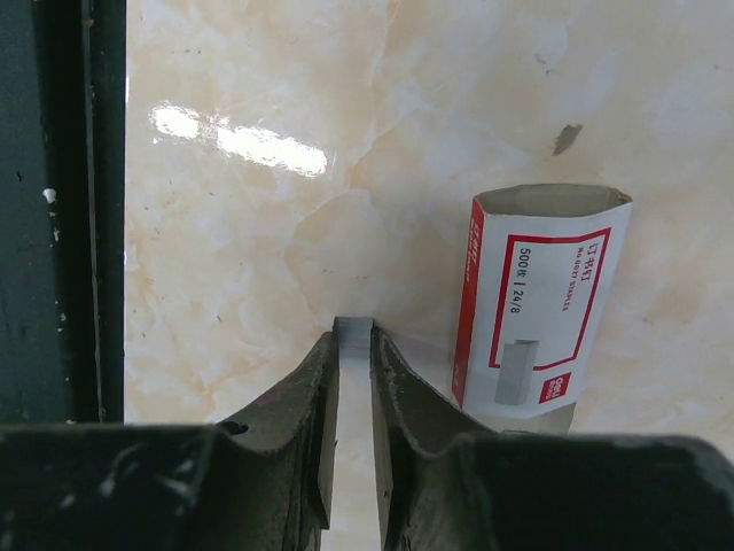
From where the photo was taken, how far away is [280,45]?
0.108 metres

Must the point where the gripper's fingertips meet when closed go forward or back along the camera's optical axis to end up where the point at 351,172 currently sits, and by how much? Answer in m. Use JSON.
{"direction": "back", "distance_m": 0.027}

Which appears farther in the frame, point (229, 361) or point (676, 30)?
point (229, 361)

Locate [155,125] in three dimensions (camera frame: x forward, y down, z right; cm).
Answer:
(12.0, -4.1, -5.7)

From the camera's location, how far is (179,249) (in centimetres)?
13.9

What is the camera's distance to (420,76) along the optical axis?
0.109 metres

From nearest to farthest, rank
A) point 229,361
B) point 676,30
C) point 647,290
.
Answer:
point 676,30, point 647,290, point 229,361

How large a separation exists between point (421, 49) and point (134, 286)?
114 mm

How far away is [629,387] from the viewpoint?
15.3 centimetres

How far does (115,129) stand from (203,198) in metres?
0.030

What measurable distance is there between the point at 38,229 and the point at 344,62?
0.106 meters

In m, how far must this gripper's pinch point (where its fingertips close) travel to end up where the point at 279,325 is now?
0.026

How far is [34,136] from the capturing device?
0.122 metres

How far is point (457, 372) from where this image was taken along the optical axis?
0.464 feet

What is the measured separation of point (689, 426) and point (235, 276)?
0.552 feet

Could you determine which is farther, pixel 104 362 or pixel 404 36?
pixel 104 362

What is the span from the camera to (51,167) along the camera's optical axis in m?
0.127

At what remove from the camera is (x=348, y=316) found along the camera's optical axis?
147 millimetres

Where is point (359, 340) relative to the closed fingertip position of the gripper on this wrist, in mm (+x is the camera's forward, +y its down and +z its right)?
(2, 0, 1)

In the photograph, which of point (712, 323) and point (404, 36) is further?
point (712, 323)

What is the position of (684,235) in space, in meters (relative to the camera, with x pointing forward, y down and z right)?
(0.124, -0.012, 0.089)

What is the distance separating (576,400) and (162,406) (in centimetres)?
15.1

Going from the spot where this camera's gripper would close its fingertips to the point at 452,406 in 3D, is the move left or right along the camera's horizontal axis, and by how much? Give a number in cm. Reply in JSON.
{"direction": "right", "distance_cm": 2.0}

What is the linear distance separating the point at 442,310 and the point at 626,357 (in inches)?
2.52

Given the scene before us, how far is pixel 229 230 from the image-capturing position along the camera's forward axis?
134 millimetres

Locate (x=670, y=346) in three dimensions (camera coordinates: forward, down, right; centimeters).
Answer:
(14.3, 2.2, 9.8)

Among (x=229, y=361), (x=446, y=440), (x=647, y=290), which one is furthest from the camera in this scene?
(x=229, y=361)
